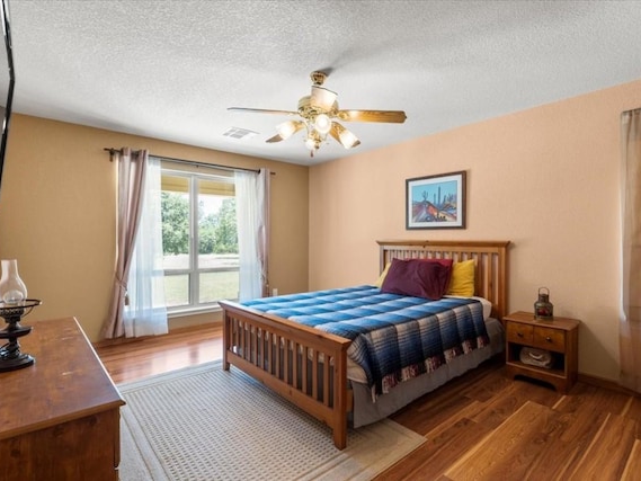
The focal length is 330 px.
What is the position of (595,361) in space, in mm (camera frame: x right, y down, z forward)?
(2281, 999, 2671)

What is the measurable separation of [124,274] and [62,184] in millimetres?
1122

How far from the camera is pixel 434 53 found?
216 cm

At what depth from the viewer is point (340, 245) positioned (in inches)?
200

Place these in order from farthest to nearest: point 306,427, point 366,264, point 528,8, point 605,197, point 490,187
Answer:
point 366,264 → point 490,187 → point 605,197 → point 306,427 → point 528,8

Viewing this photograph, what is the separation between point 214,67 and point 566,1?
2.16 meters

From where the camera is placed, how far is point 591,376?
8.82ft

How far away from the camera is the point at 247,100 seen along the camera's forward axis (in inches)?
118

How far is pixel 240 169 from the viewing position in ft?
15.9

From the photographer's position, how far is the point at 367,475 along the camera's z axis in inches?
67.3

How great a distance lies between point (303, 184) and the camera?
5611mm

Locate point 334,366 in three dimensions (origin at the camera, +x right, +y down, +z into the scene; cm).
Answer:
(8, 76, 200)

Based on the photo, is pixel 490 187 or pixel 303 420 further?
pixel 490 187

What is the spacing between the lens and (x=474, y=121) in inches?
134

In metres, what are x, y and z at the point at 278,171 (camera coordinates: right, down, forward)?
(-0.65, -1.08, 5.29)

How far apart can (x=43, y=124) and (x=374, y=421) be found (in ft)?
13.7

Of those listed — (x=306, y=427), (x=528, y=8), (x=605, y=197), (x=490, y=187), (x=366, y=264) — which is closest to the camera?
(x=528, y=8)

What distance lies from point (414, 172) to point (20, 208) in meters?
4.19

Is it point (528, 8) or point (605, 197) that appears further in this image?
point (605, 197)

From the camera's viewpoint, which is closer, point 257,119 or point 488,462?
point 488,462

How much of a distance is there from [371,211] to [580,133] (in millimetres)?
2458

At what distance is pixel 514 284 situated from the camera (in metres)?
3.16

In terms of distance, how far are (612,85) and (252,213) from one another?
4144 mm
